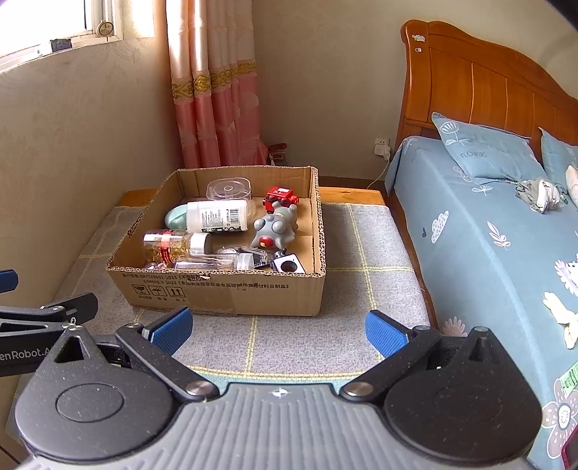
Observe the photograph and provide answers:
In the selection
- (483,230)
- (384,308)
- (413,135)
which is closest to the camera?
(384,308)

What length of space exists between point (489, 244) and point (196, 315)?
71.5cm

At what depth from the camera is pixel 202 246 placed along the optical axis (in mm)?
329

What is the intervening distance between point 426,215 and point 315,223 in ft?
2.510

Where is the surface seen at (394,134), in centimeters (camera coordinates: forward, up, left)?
(131.0, 63.5, -63.9)

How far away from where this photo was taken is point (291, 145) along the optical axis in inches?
55.75

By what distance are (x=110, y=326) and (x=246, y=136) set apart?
926 millimetres

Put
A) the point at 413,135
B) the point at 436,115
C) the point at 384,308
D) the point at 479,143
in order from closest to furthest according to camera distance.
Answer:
the point at 384,308 < the point at 479,143 < the point at 436,115 < the point at 413,135

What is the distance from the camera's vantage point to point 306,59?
1.084 metres

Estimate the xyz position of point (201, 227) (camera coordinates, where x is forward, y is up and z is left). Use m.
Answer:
(0.355, 0.029, 0.107)

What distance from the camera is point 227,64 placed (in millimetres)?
697

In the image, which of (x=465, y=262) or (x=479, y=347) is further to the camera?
(x=465, y=262)

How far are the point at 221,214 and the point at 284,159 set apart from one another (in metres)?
1.106

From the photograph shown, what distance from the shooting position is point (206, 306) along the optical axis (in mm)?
307

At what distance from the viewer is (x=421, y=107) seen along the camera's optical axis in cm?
101.9

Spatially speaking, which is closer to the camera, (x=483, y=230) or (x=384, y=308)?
(x=384, y=308)

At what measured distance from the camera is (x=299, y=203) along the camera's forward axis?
470 mm

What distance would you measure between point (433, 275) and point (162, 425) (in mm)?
964

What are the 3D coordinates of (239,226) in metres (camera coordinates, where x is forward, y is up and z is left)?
(0.361, 0.030, 0.054)

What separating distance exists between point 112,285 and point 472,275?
0.824 meters

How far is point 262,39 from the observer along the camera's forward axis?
1.022 meters

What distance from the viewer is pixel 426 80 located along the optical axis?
0.939 m

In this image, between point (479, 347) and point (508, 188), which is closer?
point (479, 347)
